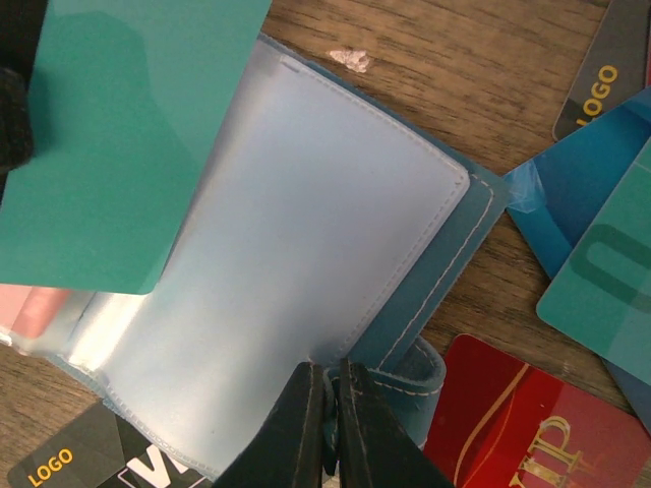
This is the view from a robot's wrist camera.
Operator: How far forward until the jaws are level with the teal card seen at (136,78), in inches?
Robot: 0.3
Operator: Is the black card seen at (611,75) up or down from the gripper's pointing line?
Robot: up
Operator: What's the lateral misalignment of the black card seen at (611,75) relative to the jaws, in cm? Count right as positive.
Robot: +6.6
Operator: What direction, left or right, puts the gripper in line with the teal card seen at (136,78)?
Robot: left
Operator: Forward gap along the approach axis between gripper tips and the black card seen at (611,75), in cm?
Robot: 3.1
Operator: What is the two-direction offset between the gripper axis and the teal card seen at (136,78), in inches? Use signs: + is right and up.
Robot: [-1.5, +2.7]
